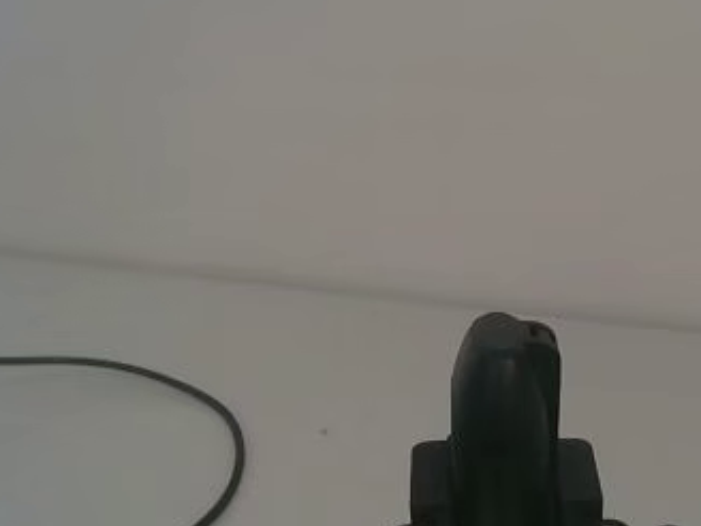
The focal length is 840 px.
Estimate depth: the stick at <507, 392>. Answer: It's roughly 14.9 centimeters from the lens.
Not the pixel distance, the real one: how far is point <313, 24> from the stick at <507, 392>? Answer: That's roughly 40.8 centimeters.
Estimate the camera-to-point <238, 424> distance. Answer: The depth is 45.1 centimeters.
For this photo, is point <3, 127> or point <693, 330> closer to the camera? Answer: Point <693, 330>, I think.
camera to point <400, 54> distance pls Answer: Roughly 51.2 centimeters.
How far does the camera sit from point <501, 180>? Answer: Roughly 53.2 centimeters.
